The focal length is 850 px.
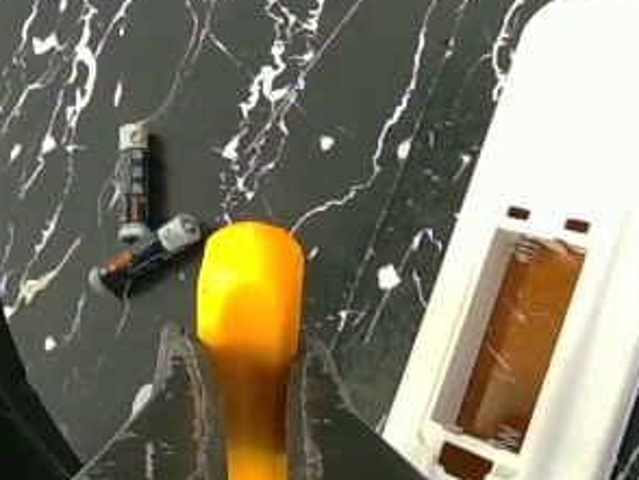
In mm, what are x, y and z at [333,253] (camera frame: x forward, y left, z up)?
(240, -4, -4)

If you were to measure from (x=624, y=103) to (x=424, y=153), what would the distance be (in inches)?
2.34

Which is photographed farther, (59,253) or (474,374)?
(59,253)

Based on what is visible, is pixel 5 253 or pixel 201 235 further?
pixel 5 253

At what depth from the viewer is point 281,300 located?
12.5 centimetres

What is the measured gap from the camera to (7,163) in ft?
1.13

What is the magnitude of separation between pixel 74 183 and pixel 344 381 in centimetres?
14.4

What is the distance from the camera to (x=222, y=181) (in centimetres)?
27.2

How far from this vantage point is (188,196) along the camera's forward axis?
279 millimetres

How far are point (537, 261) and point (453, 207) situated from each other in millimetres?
35

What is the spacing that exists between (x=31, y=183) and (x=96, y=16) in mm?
72

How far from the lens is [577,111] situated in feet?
0.63

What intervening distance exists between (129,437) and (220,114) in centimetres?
19.5

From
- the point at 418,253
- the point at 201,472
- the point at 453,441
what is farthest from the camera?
the point at 418,253

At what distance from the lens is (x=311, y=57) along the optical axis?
26.6 centimetres

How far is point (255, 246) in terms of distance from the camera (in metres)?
0.12

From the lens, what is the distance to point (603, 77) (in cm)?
19.2

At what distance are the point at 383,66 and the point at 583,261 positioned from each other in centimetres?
9.1

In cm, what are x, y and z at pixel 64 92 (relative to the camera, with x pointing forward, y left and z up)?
(33.5, 10.2, 5.9)

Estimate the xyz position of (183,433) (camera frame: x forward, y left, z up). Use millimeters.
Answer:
(99, 16, -23)

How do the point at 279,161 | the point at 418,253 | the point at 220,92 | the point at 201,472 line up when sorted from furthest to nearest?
the point at 220,92 → the point at 279,161 → the point at 418,253 → the point at 201,472

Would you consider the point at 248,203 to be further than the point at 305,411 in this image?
Yes

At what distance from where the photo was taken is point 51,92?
1.117 ft
